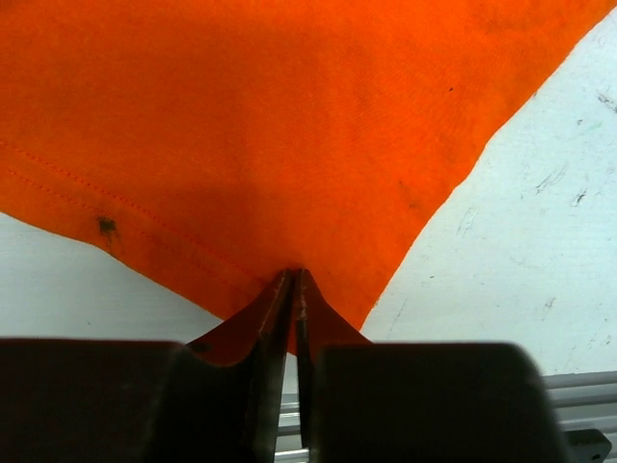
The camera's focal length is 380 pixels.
### camera to the point at (x=356, y=315) distance pls
Answer in millimetres.
161 mm.

### Say the depth of the point at (x=276, y=251). Answer in millimetres.
138 mm.

### how far away is the point at (x=559, y=121) from the camera in this shot
Answer in millimetres.
139 mm.

### Is it the case that the point at (x=367, y=287) lies farther from the camera than the point at (x=432, y=14)? (Y/N)
Y.

### Is the point at (x=260, y=271) further away from the camera than the point at (x=384, y=338)? (Y/N)
N.

